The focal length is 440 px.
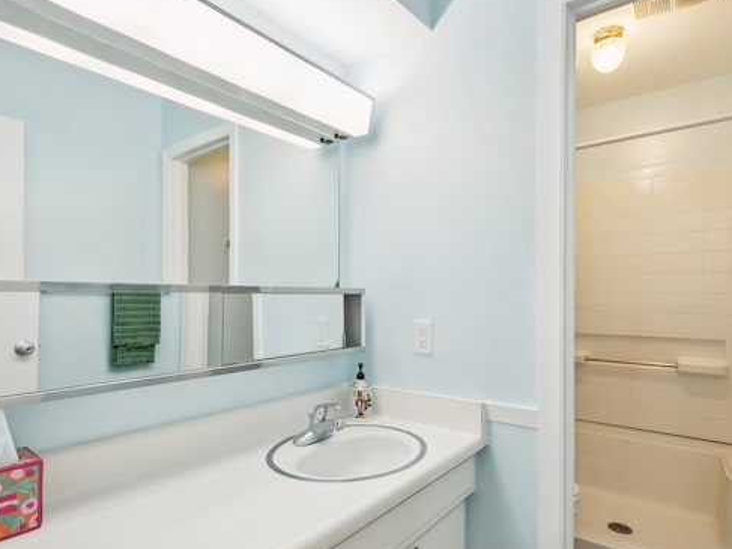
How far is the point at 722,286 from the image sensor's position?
2.39 metres

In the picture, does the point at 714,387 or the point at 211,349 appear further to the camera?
the point at 714,387

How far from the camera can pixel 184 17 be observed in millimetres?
1060

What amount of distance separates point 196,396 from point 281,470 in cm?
31

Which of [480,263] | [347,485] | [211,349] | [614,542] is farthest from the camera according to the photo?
[614,542]

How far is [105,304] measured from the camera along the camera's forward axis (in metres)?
0.96

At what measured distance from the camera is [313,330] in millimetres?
1494

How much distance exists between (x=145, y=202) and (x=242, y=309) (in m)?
0.38

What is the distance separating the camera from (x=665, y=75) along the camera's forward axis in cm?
245

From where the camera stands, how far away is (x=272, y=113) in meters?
1.36

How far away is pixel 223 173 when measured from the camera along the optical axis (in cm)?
126

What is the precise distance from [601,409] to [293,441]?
2.20m

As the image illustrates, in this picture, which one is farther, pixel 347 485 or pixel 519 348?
pixel 519 348

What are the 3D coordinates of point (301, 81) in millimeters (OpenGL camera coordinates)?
(-204, 600, -1384)

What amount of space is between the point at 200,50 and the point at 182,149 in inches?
9.9

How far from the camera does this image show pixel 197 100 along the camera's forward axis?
46.2 inches

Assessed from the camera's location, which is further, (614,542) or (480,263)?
(614,542)

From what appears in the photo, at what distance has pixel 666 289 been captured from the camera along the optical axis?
2542 millimetres

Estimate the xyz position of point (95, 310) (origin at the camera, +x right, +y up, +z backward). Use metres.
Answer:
(-0.59, -0.08, -0.94)

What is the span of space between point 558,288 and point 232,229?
927 mm

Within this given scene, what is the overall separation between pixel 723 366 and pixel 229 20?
2775 mm

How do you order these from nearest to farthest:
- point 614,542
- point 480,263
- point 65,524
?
point 65,524 → point 480,263 → point 614,542

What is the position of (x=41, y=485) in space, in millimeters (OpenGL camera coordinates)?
(-589, -382, -769)
